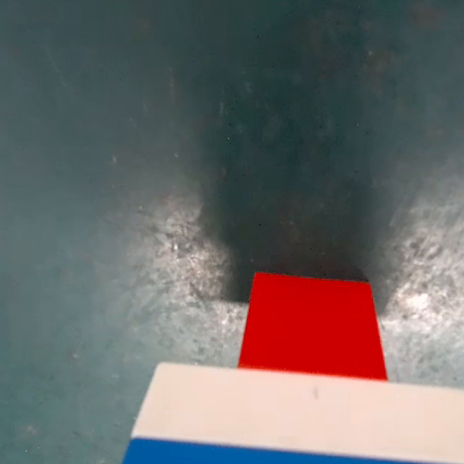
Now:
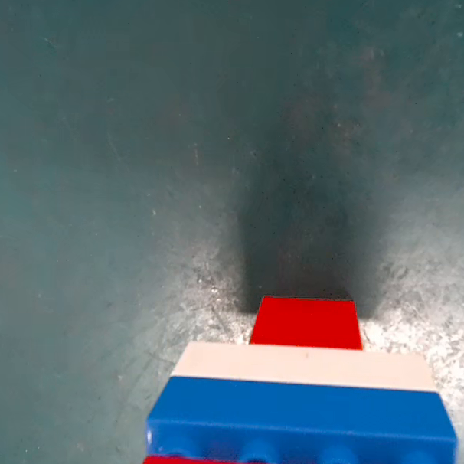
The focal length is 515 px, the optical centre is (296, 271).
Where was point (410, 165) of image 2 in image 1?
[461, 115]
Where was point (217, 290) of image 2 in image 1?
[197, 261]
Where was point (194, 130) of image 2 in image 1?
[168, 47]
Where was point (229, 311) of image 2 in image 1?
[212, 287]
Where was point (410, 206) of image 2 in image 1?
[455, 169]
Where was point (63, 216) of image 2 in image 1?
out of view
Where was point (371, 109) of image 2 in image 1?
[417, 33]
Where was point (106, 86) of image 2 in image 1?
out of view
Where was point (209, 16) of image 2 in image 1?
out of view
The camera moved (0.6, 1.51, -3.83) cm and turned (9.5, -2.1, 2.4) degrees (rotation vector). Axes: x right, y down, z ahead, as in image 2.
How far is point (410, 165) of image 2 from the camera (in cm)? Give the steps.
In image 1: (461, 115)
Lens distortion: small, but non-square pixels can throw off triangulation
Depth by eye: about 15.9 cm
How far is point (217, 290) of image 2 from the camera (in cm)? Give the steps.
In image 1: (197, 261)
Lens distortion: small
Without the rotation = (197, 261) rotated by (-9.5, 2.1, -2.4) degrees = (217, 351)
Shift in y = 351 - 290 = 61 px
Pixels from centre = 351 - 271 = 80 px
Depth = (focal length * move down - pixels from centre * move ahead) / shift = (515 * 1.51 - 80 * (-3.83)) / 61 = (777.65 - (-306.4)) / 61 = 1084.05 / 61 = 17.8 cm
